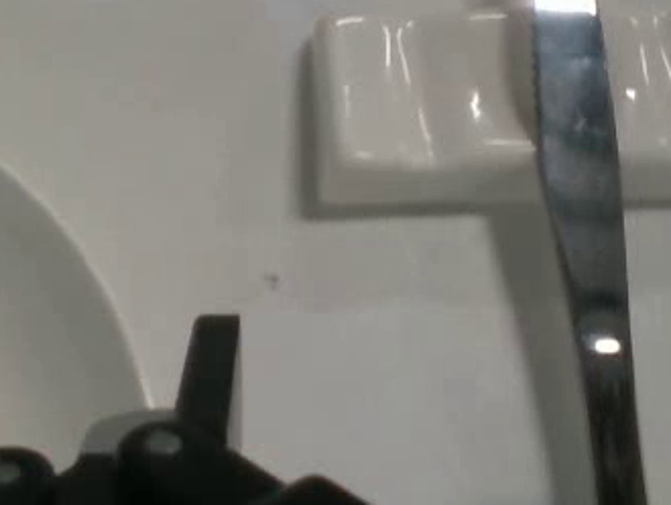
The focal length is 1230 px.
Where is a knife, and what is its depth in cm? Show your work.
Pixel: (572, 84)
Opposite edges: (546, 201), (619, 193)
Apparent size = √((619 - 546)² + (201 - 193)²) = 73 px
Physical size ≈ 1.5 cm
Depth = focal length · physical size / apparent size = 1230 · 1.5 / 73 = 25.3 cm
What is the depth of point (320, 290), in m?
0.257
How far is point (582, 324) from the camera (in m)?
0.247
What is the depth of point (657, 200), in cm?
27.0
